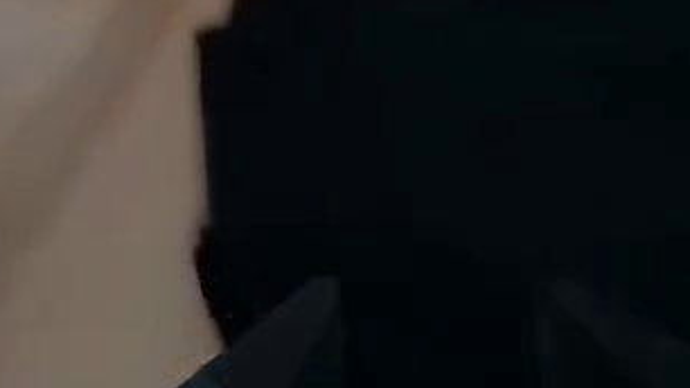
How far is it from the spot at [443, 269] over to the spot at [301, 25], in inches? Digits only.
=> 5.1
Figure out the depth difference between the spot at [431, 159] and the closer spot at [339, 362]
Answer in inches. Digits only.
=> 6.5
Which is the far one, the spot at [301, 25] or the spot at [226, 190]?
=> spot at [301, 25]
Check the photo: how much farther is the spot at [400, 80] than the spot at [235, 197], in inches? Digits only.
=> 1.6
